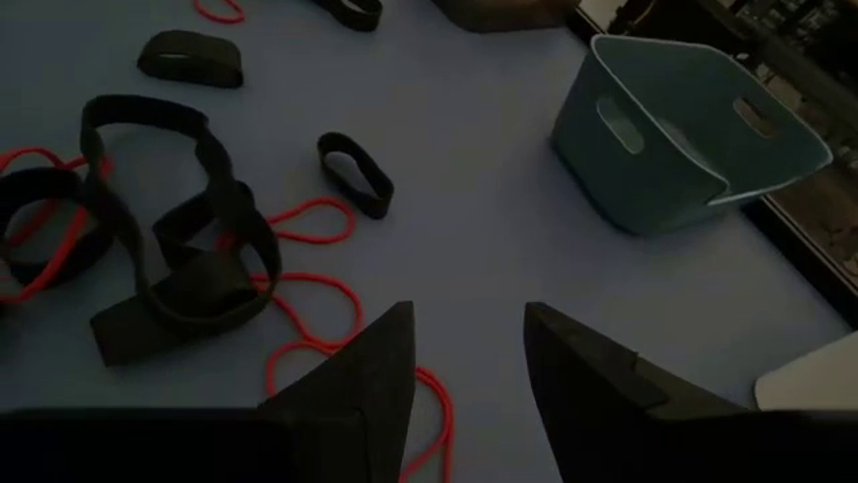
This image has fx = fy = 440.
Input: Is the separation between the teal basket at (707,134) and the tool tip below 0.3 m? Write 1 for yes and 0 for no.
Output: 0
